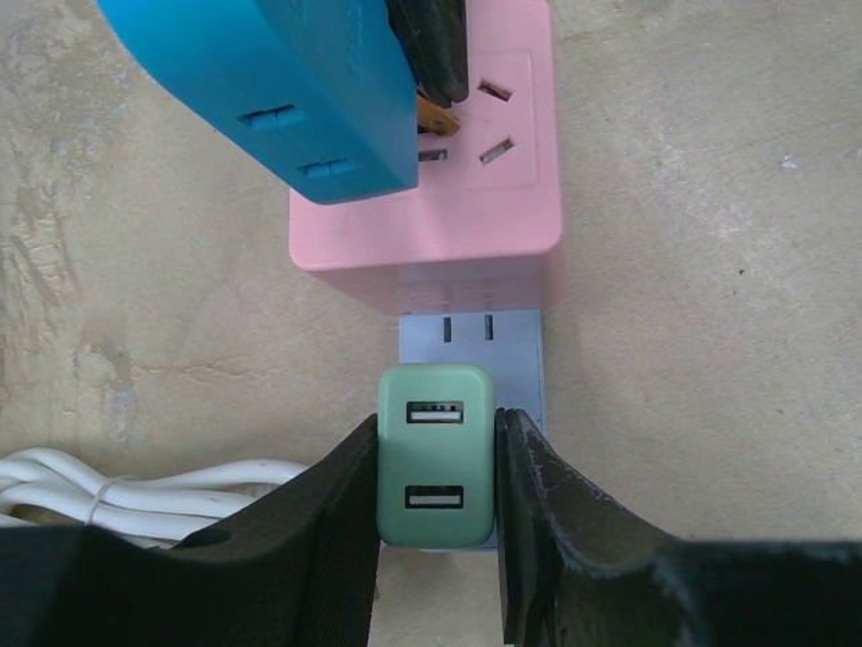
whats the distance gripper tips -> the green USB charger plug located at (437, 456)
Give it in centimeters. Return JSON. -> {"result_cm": 2.4}
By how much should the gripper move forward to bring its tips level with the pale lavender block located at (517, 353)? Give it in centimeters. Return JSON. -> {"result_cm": 2.6}
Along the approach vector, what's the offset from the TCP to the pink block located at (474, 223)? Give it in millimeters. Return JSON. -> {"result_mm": 14}
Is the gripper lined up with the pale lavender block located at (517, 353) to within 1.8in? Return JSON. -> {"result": true}
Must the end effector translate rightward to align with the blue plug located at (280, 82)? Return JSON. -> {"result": false}
